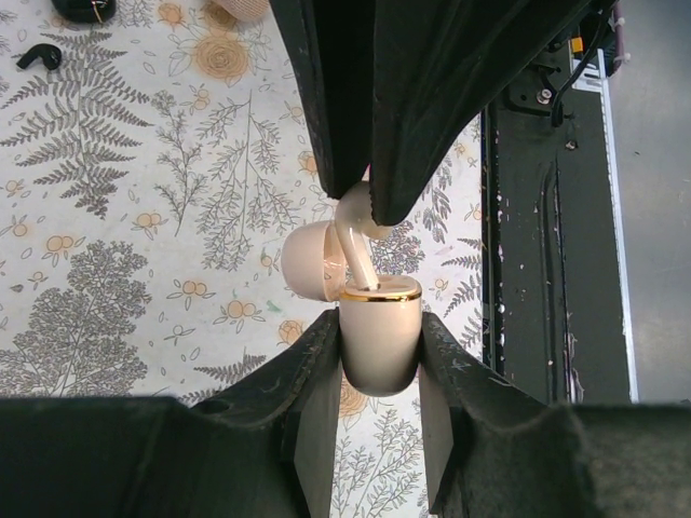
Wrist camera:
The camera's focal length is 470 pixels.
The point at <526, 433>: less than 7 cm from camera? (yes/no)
Yes.
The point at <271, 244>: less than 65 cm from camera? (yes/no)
Yes.
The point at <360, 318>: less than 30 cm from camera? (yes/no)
Yes.
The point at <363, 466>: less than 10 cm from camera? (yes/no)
No.
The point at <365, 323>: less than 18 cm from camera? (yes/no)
Yes.
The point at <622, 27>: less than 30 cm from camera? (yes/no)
No.
